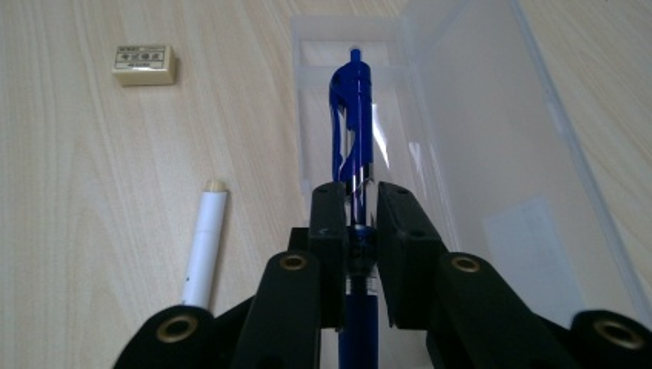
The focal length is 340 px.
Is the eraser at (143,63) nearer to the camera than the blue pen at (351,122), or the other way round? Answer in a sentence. The blue pen is nearer.
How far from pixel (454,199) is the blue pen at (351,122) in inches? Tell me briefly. Straight line: 4.1 in.
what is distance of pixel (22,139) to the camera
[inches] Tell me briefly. Around 7.3 in.
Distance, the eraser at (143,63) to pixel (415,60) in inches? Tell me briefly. Close to 6.5 in.
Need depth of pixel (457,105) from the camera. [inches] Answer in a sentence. The camera is 6.8 in from pixel (457,105).
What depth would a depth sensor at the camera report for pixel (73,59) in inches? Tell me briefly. 8.2 in, roughly.
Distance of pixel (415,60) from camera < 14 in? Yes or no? yes
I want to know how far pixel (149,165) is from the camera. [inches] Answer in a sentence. It's roughly 7.4 in from the lens.
